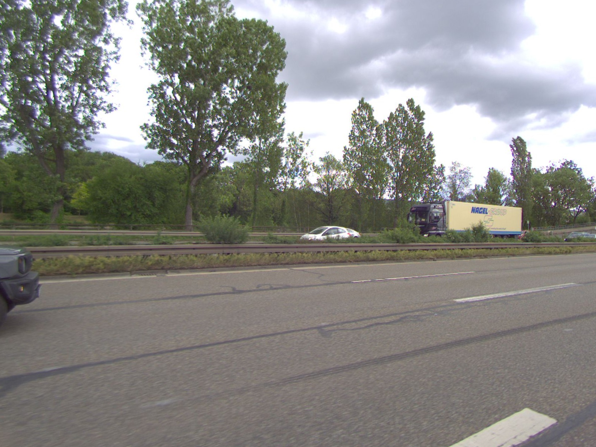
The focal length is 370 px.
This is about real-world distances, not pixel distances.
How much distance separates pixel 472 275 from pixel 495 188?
72.1 meters

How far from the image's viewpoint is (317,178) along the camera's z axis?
47658 mm

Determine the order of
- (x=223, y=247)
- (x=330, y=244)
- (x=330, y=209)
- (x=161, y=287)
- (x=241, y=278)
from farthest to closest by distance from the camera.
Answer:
(x=330, y=209)
(x=330, y=244)
(x=223, y=247)
(x=241, y=278)
(x=161, y=287)

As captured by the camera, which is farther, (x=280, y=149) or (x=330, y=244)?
(x=280, y=149)

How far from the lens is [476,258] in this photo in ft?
58.1

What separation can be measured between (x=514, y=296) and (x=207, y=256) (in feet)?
29.2

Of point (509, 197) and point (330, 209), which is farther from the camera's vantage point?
point (509, 197)

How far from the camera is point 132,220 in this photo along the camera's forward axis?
3549 centimetres

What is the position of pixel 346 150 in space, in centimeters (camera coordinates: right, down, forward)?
(685, -989, 5202)

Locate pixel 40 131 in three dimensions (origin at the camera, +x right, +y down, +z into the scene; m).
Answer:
(-18.53, -6.41, 27.57)

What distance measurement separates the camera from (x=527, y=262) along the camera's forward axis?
1632cm

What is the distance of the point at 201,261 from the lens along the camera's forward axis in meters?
12.1

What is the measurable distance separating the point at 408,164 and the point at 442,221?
2048 cm

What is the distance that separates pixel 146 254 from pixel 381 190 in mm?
48490

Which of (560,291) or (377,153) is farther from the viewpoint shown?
(377,153)

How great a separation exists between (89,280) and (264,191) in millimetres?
32904

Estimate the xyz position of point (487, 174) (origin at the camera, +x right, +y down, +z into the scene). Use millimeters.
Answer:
(38610, -9664, 73885)

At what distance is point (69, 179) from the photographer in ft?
103

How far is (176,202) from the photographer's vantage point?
4408cm

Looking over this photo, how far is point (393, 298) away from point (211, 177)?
33957 mm

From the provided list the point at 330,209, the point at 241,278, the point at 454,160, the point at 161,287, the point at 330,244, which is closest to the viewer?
the point at 161,287

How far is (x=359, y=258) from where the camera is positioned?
1549 centimetres

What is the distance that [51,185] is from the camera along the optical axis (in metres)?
30.9
